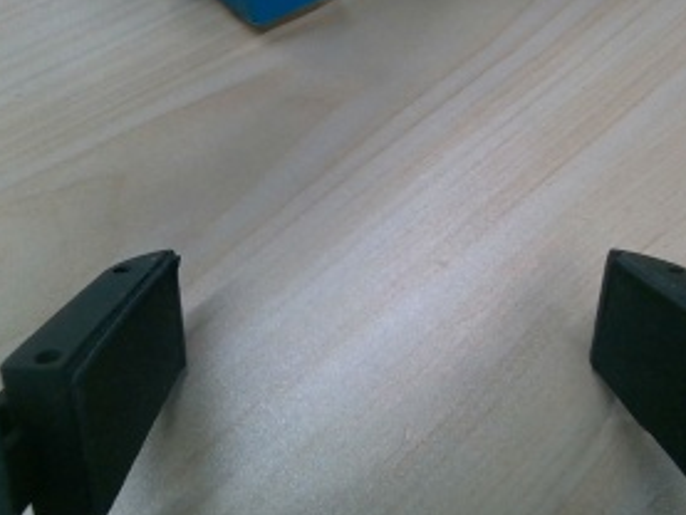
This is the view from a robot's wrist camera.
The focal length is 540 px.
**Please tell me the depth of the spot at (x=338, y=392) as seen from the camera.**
Maybe 10.2 centimetres.

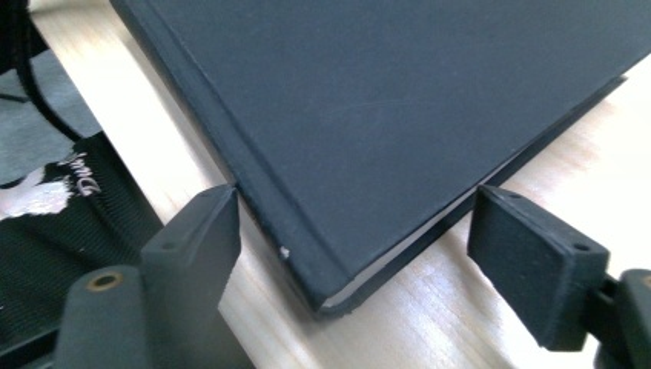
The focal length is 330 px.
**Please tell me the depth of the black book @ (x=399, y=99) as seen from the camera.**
Maybe 11.2 centimetres.

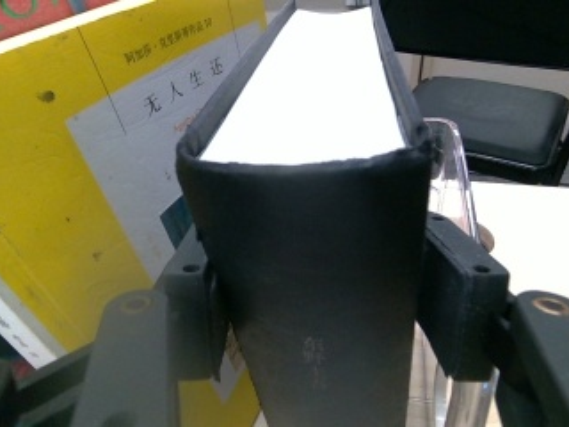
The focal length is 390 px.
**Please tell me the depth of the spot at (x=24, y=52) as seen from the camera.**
Maybe 9.5 centimetres.

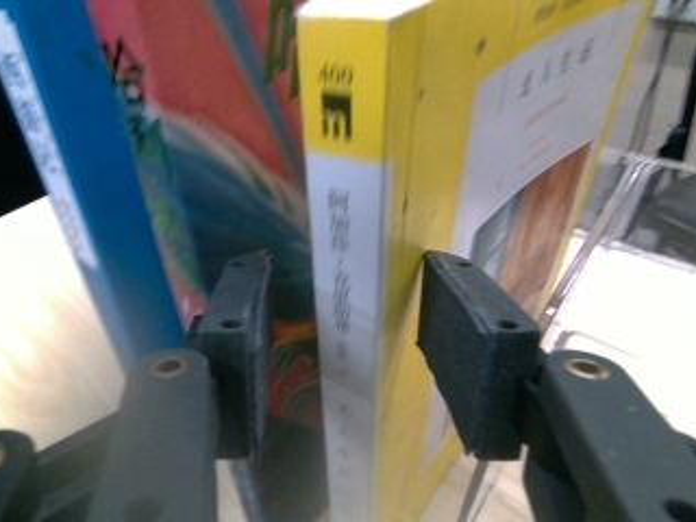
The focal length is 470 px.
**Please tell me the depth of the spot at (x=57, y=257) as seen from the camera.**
Maybe 36.2 centimetres.

